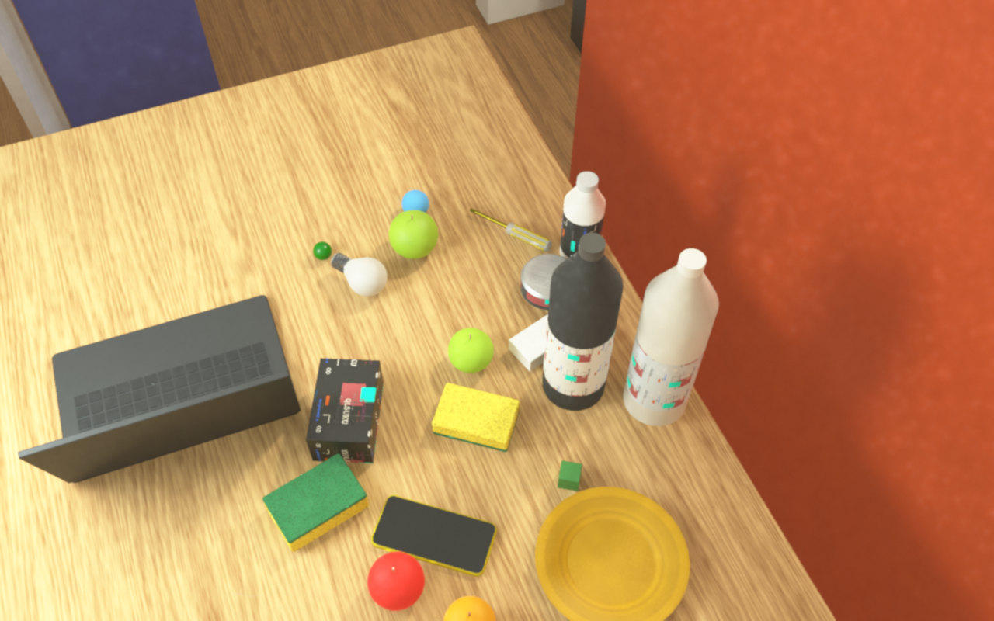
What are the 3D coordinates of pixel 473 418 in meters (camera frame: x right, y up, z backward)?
(-0.032, -0.145, -1.308)

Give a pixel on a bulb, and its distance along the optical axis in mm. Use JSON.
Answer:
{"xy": [361, 273], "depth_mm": 1416}

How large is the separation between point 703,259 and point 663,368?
0.566 feet

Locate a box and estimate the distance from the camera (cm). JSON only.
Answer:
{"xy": [345, 410], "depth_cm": 127.7}

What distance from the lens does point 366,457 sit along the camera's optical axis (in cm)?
128.6

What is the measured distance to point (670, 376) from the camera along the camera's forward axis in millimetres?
1231

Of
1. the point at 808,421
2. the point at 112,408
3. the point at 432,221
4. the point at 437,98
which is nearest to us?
the point at 112,408

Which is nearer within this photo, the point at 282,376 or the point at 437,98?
the point at 282,376

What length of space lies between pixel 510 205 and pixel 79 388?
69.2 cm

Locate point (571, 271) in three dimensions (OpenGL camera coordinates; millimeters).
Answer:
(87, 46, -1148)

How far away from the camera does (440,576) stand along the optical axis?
1.212 m

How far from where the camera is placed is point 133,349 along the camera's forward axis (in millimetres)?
1388

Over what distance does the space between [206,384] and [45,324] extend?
0.278 m

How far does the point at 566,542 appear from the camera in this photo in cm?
123.2

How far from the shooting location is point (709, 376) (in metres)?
1.905

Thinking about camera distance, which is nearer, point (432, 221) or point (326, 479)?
point (326, 479)

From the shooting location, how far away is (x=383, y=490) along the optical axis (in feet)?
4.194

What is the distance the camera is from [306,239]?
4.994 ft

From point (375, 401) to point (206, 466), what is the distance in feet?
0.784
